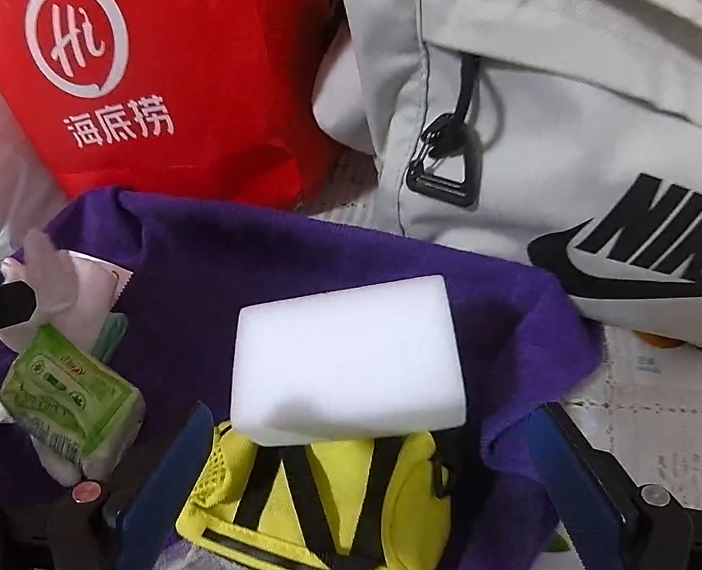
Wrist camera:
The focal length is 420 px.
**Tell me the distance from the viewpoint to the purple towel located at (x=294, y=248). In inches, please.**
9.0 inches.

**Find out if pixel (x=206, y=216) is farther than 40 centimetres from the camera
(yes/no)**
No.

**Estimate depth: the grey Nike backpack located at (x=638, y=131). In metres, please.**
0.123 metres.

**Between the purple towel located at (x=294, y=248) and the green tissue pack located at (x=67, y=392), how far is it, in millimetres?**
142 millimetres.

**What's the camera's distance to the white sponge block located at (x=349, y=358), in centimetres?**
14.0 centimetres.

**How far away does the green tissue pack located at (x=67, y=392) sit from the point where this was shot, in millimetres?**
165 millimetres.

